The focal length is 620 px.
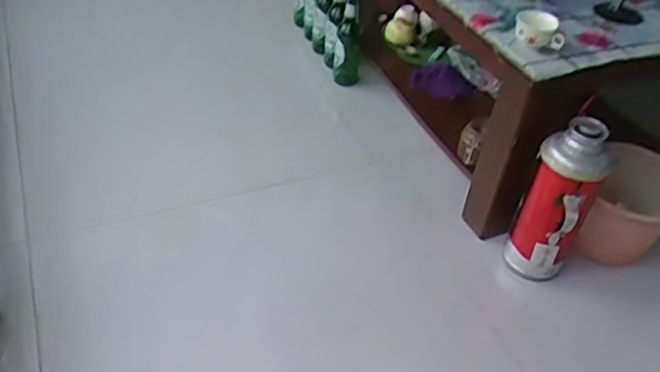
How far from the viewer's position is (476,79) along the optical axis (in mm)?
1655

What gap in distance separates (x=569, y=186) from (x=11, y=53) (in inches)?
73.84

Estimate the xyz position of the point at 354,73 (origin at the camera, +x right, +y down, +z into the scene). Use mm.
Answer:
(71, -321, 1783)

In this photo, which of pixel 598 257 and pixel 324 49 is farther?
pixel 324 49

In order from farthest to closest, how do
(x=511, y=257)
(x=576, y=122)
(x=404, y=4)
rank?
(x=404, y=4), (x=511, y=257), (x=576, y=122)

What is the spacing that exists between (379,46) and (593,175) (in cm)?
79.9

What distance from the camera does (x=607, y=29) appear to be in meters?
1.32

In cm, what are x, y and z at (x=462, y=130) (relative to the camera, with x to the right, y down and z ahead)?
(29.2, -12.2, 136.9)

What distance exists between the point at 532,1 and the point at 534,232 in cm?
52.4

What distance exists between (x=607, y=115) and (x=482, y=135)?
0.42 meters

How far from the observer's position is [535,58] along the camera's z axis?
113.2 centimetres

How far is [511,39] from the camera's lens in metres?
1.12

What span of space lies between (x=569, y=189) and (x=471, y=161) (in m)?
0.27

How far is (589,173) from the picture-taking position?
44.44 inches

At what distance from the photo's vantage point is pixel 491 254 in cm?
132.1

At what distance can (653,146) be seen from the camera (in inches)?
54.96

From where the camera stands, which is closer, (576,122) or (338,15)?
(576,122)

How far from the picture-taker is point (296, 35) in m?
1.91

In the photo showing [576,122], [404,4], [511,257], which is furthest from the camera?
[404,4]

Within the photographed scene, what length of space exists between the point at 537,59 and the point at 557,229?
33.7cm

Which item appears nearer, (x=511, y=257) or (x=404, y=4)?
(x=511, y=257)

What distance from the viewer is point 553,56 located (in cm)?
116.2

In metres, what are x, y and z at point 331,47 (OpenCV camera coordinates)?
(0.004, -0.395, 1.776)
